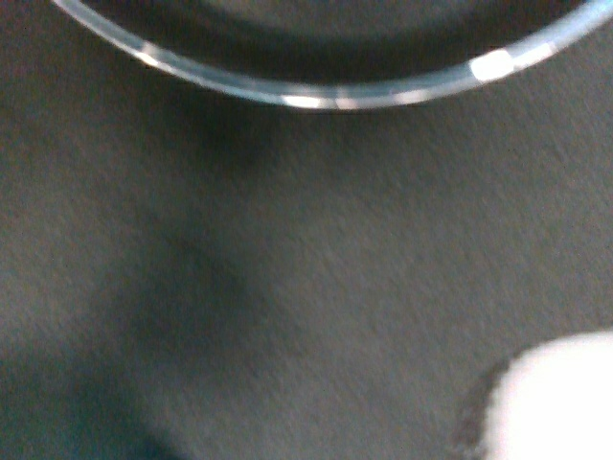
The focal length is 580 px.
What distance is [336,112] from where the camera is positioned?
19.2cm

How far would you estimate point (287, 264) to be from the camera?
19.2 cm

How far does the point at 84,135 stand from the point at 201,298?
0.066 metres

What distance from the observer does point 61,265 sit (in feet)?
0.636

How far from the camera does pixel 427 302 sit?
19.0 centimetres

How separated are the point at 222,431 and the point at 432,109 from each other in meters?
0.126

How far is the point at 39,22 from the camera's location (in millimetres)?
194

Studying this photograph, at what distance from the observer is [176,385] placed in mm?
192

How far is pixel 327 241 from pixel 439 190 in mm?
40

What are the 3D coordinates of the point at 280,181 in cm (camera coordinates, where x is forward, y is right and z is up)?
(19.2, -0.9, 1.6)

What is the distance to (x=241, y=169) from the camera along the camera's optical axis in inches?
7.57

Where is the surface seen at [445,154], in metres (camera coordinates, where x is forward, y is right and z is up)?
(0.190, 0.045, 0.025)

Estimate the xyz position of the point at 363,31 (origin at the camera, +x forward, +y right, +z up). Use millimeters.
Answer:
(189, 18, 65)

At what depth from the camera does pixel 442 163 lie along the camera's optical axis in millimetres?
190

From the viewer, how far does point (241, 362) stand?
192 mm

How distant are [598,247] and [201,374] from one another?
13.5 centimetres

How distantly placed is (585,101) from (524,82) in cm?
2.0

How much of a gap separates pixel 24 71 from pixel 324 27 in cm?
10.0
